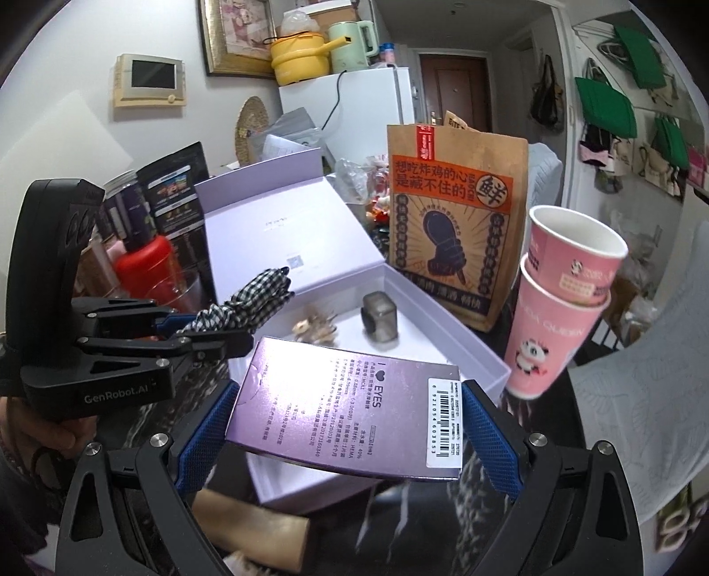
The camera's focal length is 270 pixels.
1. Is it more than 0.06 m from the camera to the spot at pixel column 461, row 406? Answer yes or no.
Yes.
2. Is it more than 0.3 m from the camera to the white fridge @ column 354, row 110? Answer yes or no.
Yes.
3. Is it more than 2 m from the camera to the spot at pixel column 414, row 115? Answer yes or no.
No.
4. Is it more than 6 m from the camera to the brown entrance door @ column 451, row 89? Answer yes or no.
No.
5. Is it more than 0.69 m from the camera to the spot at pixel column 423, row 329? Answer yes or no.
No.
6. Is it more than 0.3 m from the camera to the spot at pixel column 536, row 277? Answer yes or no.
No.
